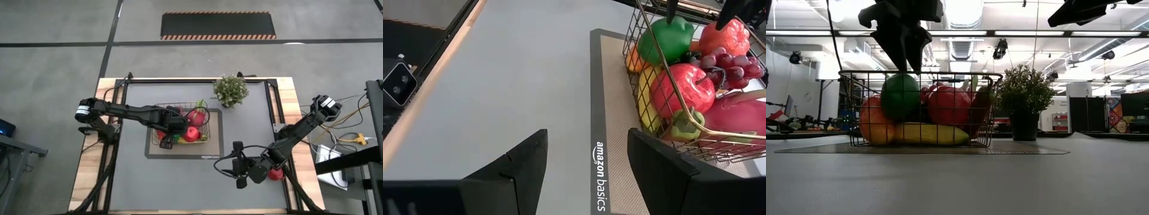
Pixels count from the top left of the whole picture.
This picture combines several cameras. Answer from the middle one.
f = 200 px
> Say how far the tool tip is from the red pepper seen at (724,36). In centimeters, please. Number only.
33.8
